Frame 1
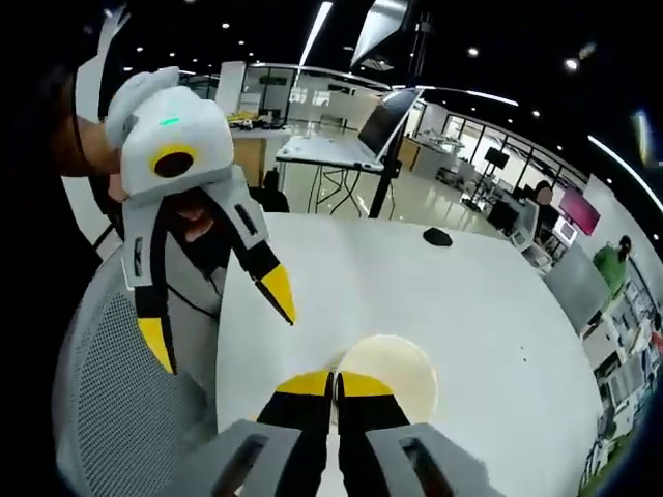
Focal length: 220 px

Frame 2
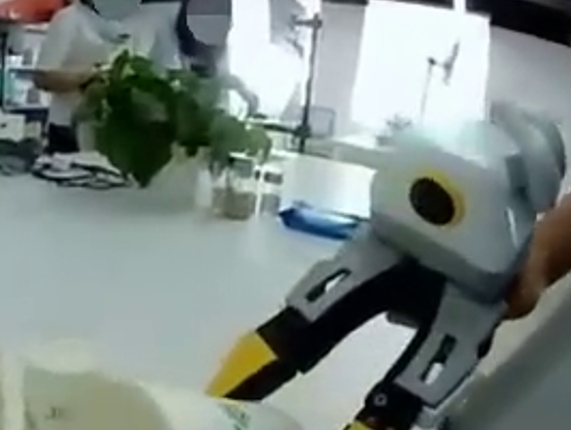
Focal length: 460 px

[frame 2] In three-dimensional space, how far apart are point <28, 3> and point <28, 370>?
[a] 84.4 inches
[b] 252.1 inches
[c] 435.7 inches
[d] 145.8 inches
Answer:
[b]
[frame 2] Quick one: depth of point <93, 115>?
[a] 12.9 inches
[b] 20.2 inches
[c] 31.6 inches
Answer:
[c]
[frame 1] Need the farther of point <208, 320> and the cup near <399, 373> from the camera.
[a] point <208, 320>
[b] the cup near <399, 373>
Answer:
[a]
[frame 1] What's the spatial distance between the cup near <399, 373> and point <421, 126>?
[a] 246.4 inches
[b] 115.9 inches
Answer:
[a]
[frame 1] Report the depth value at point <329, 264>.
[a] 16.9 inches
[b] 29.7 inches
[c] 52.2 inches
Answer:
[a]
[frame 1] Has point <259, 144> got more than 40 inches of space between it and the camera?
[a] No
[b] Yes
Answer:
[b]
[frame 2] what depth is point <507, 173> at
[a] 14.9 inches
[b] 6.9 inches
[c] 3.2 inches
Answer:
[b]
